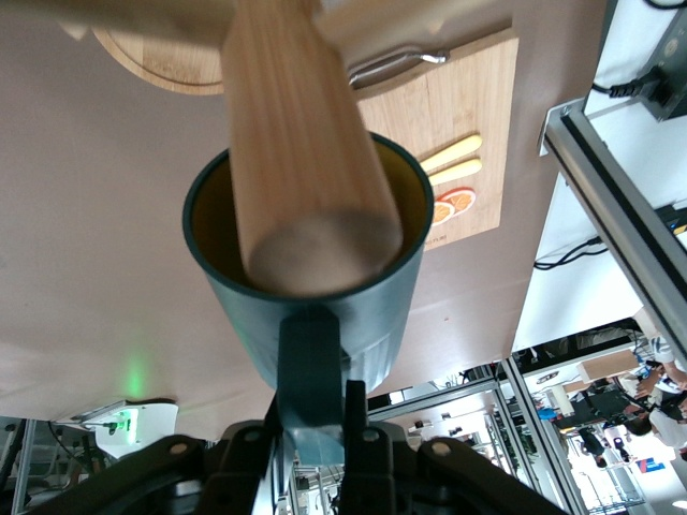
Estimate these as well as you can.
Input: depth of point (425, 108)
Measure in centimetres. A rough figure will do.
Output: 40 cm or so.
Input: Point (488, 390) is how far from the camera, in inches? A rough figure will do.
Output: The camera is 83 in from point (488, 390).
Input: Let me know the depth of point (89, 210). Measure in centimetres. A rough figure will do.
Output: Around 44 cm.
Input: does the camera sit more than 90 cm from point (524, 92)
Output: No.
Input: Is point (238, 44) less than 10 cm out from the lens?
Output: No.
